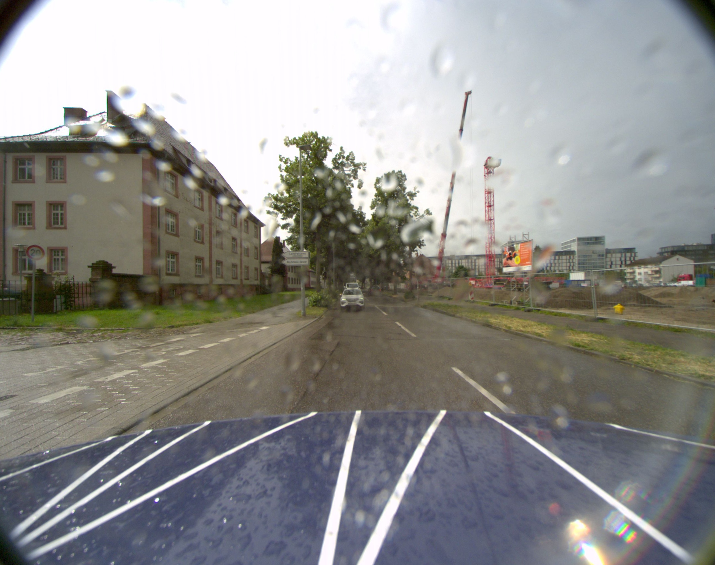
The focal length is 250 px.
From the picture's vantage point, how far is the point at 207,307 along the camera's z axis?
1619 centimetres

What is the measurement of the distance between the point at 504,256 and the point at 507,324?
11.8 m

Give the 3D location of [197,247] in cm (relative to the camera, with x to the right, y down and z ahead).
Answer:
(-1536, -356, 2383)

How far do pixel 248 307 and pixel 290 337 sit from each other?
10.9m

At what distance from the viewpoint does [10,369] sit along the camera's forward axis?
5.25 metres

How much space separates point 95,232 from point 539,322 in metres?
28.1

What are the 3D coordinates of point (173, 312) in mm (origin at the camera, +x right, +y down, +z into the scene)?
(-9993, 1459, 13523)

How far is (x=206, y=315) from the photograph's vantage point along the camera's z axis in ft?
43.5

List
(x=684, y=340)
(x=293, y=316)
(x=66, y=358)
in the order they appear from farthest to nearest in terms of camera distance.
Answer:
1. (x=293, y=316)
2. (x=684, y=340)
3. (x=66, y=358)

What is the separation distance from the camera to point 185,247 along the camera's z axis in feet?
72.4

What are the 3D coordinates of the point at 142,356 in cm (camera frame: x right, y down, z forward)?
(-527, 173, 612)

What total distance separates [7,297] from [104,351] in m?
9.25

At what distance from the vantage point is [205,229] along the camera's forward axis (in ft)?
82.9

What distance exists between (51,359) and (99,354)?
2.87ft

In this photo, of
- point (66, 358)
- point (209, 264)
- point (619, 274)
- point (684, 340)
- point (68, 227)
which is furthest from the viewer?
point (209, 264)

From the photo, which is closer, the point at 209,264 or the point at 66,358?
the point at 66,358

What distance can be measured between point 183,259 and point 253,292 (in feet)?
52.0

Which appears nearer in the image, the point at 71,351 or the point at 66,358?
the point at 66,358

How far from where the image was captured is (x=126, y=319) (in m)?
11.3

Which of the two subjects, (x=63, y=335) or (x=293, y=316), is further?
(x=293, y=316)

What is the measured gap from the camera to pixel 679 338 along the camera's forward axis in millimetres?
7103

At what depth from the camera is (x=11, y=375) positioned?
15.6ft

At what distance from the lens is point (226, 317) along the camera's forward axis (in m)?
12.4
